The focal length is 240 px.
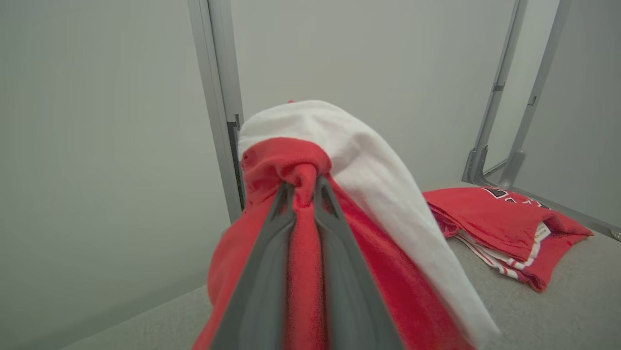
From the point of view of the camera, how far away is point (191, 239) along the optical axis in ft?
1.764

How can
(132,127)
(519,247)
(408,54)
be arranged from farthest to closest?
(408,54) > (132,127) > (519,247)

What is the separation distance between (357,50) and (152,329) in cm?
61.0

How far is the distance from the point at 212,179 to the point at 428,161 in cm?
77.7

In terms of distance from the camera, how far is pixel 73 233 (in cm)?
41.2

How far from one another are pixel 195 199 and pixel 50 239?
0.825 feet

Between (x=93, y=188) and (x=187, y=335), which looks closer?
(x=187, y=335)

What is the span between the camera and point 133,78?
1.211ft

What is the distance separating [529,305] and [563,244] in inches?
5.80

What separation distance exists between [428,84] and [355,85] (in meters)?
0.287

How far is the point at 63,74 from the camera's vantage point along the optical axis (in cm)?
32.3

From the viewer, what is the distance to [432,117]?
0.801 meters

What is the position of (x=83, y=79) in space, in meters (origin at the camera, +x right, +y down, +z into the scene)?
(-0.340, -0.135, 0.337)

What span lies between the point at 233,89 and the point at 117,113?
0.197 meters

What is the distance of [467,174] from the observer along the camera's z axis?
103.5 cm

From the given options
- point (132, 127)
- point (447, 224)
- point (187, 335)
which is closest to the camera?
point (187, 335)

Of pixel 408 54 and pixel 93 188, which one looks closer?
pixel 93 188

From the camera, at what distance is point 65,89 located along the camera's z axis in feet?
1.087

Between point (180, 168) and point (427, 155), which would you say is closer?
point (180, 168)

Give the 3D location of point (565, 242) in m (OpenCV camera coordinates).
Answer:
(0.363, 0.103, 0.316)

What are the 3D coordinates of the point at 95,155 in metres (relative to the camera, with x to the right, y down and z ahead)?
(-0.360, -0.025, 0.383)

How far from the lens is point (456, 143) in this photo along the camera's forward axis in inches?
37.54

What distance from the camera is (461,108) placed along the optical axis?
2.833ft
